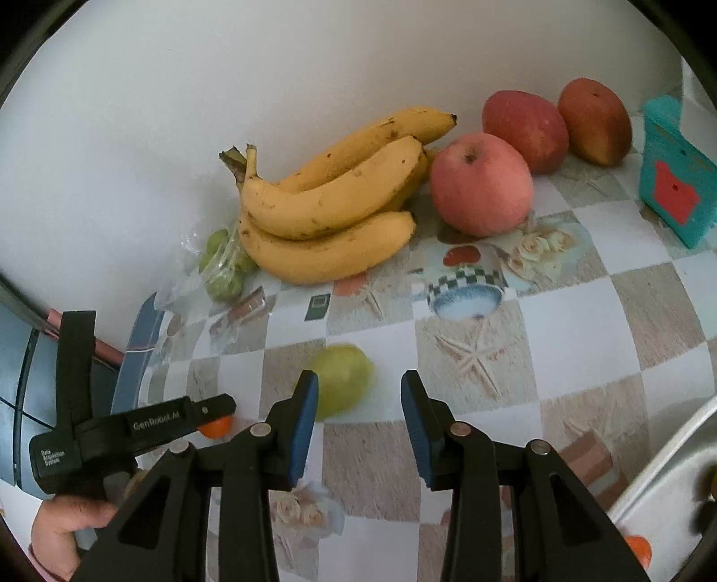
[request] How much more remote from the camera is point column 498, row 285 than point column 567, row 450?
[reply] 0.061 m
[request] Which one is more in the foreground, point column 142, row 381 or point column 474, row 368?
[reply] point column 474, row 368
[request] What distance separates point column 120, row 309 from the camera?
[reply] 0.624 m
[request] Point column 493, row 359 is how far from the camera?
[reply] 0.138 m
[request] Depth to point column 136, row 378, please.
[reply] 0.396 m
